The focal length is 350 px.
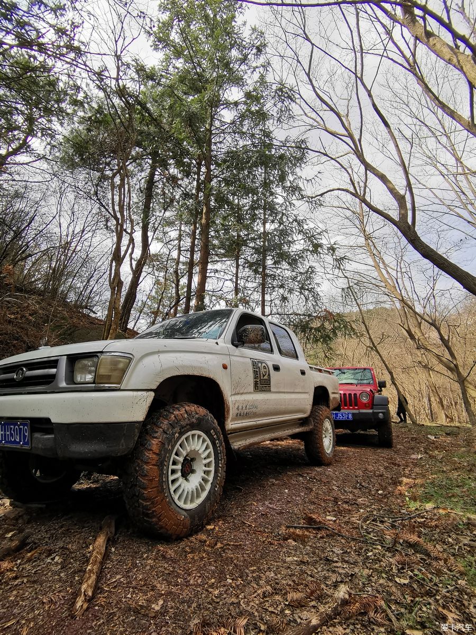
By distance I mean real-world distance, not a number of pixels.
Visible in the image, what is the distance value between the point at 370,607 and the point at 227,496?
71.2 inches

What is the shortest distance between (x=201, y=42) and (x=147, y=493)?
38.8 ft

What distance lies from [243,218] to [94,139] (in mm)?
4587

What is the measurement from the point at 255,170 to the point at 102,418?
939 centimetres

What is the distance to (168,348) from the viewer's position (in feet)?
8.54

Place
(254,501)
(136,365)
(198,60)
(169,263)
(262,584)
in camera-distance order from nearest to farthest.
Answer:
(262,584) → (136,365) → (254,501) → (198,60) → (169,263)

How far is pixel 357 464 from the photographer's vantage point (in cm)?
507

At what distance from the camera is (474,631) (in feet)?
4.95

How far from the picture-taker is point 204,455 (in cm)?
261

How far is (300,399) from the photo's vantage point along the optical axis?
178 inches

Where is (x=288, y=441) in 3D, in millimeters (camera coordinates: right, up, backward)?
(1070, -2617, -7363)

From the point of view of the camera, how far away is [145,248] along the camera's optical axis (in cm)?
1196

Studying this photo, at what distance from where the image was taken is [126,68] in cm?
764

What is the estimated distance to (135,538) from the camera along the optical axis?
2.31m

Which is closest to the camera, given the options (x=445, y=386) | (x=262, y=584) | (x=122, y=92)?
(x=262, y=584)

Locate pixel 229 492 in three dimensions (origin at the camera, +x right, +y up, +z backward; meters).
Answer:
(-0.08, -1.72, -3.41)

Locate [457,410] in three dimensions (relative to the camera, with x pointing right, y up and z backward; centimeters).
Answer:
(1288, -547, -2036)

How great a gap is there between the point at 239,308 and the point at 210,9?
1045 centimetres

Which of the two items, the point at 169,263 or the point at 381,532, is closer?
the point at 381,532

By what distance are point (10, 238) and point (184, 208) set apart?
14.7 ft

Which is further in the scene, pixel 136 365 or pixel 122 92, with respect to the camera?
pixel 122 92

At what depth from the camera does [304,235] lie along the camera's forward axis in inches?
438
